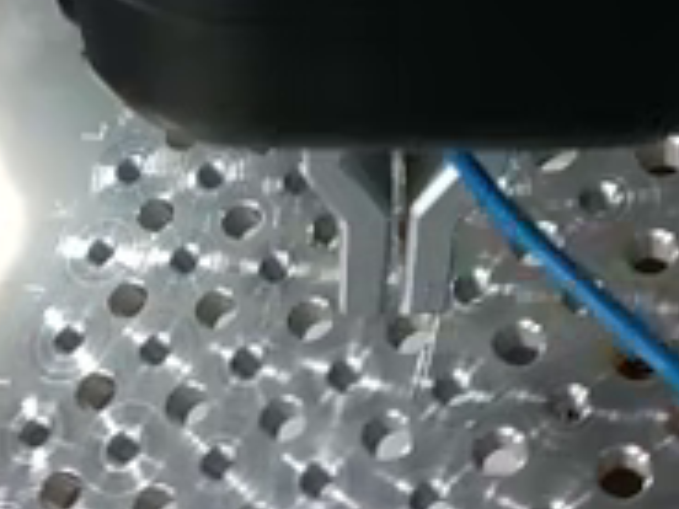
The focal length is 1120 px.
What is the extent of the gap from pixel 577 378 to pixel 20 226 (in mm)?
125

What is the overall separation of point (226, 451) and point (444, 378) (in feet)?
0.140

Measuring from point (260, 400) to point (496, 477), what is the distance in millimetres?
47

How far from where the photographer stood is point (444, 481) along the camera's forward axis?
0.195 m

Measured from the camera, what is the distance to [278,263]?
0.224m

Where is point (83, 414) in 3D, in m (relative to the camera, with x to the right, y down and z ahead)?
(-0.051, 0.032, 0.220)

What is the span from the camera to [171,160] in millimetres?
243

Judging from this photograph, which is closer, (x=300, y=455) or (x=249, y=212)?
(x=300, y=455)

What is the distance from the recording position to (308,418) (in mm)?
207

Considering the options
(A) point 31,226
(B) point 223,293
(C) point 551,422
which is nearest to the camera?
(C) point 551,422

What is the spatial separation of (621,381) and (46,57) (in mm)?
157

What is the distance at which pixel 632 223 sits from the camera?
0.206 meters

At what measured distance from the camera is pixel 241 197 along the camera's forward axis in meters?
0.234

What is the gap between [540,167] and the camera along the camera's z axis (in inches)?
8.48

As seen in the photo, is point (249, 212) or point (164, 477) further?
point (249, 212)

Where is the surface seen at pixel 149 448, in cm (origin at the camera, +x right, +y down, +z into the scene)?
(-3.6, 3.7, 21.3)

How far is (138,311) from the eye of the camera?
22.8 centimetres

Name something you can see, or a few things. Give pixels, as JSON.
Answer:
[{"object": "cable", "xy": [669, 359]}]
